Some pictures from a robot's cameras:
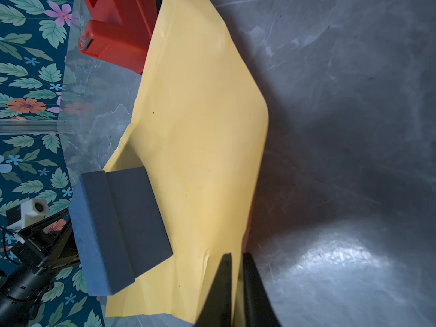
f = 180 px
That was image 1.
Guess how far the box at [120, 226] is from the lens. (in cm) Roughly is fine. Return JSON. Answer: {"estimate_cm": 20}
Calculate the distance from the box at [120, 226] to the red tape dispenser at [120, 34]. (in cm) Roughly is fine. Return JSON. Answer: {"estimate_cm": 17}
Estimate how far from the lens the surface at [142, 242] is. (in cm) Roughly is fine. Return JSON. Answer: {"estimate_cm": 20}
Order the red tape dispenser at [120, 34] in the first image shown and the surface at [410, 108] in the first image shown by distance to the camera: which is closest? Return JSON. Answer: {"estimate": "surface at [410, 108] in the first image shown"}
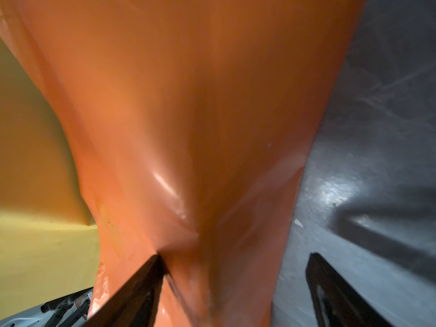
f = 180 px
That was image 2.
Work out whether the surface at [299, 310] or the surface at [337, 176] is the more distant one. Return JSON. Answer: {"estimate": "surface at [299, 310]"}
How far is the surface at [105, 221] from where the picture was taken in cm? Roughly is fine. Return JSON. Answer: {"estimate_cm": 15}
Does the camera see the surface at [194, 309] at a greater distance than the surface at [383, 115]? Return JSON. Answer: {"estimate": true}
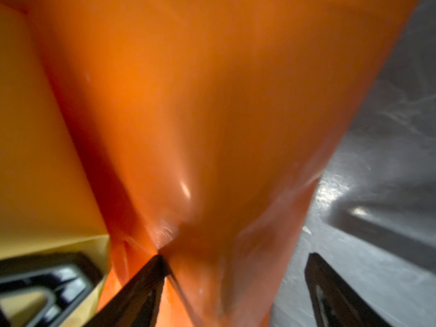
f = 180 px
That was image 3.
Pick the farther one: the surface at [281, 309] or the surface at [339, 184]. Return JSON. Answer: {"estimate": "surface at [281, 309]"}
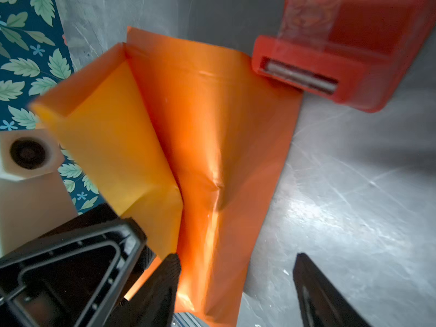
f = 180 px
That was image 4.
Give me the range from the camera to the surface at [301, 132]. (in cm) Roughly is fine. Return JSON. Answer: {"estimate_cm": 14}
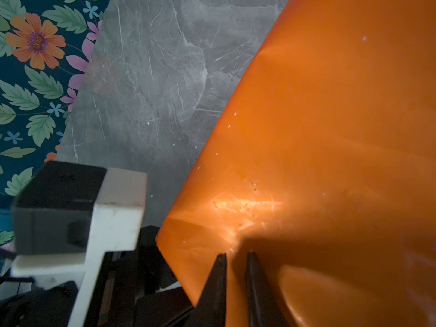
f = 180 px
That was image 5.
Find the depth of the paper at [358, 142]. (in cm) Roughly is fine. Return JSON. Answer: {"estimate_cm": 7}
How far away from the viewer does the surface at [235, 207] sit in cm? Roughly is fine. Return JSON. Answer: {"estimate_cm": 10}
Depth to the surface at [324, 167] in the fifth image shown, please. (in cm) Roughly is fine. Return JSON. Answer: {"estimate_cm": 8}
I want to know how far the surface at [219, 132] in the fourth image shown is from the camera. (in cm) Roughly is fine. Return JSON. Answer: {"estimate_cm": 9}
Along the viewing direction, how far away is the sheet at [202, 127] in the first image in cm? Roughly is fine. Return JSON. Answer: {"estimate_cm": 16}
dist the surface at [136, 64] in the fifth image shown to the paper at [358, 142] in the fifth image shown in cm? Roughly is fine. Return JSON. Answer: {"estimate_cm": 37}
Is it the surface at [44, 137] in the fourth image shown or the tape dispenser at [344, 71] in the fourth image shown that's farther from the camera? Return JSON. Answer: {"estimate": "surface at [44, 137] in the fourth image shown"}
